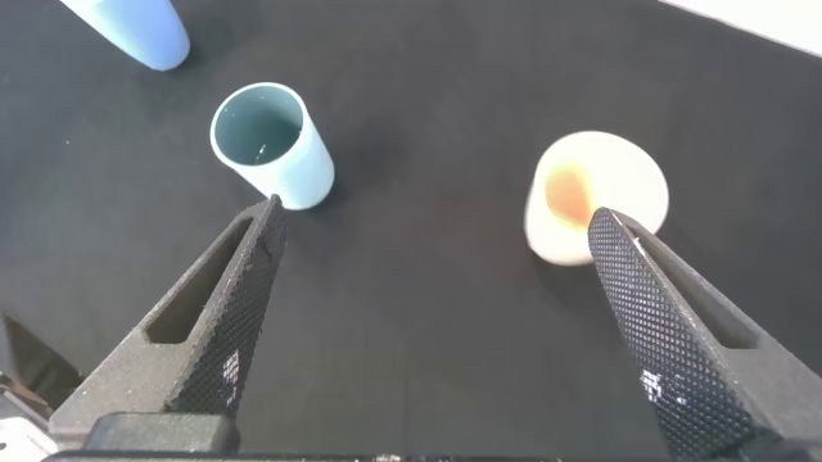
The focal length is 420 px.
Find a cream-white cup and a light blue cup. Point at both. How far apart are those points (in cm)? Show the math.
Cream-white cup: pixel (620, 175), depth ≈ 27.8 cm
Light blue cup: pixel (266, 141), depth ≈ 35.3 cm
Gap in the image plane ≈ 26.6 cm
Depth gap = 35.3 - 27.8 = 7.5 cm
Distance = √(gap in the image plane² + depth gap²) = √(26.6² + 7.5²) = 27.6 cm
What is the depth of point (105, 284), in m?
0.380
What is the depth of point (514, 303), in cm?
33.9
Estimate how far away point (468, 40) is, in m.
0.417
